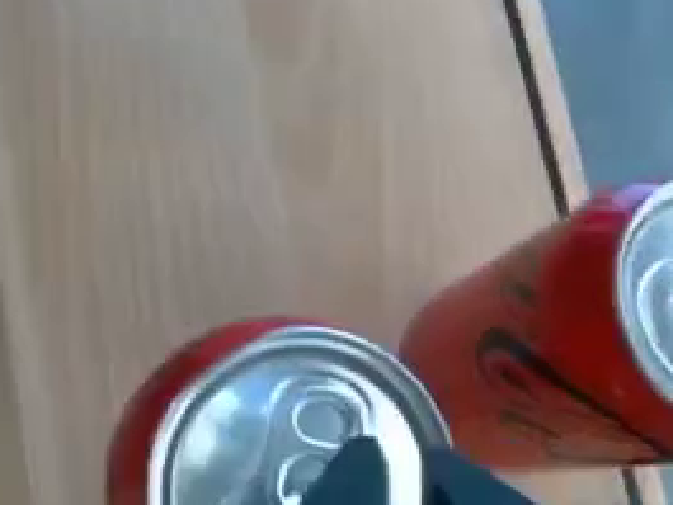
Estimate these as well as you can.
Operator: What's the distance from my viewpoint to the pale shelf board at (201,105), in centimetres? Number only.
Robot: 28
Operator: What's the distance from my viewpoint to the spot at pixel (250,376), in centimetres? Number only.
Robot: 13
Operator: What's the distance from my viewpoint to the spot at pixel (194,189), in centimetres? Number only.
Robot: 27
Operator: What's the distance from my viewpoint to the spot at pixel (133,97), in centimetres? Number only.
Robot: 28
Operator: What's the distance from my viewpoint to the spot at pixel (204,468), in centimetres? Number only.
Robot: 13
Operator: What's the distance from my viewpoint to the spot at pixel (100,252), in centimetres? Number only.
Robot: 26
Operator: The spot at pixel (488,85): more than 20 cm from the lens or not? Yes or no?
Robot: Yes
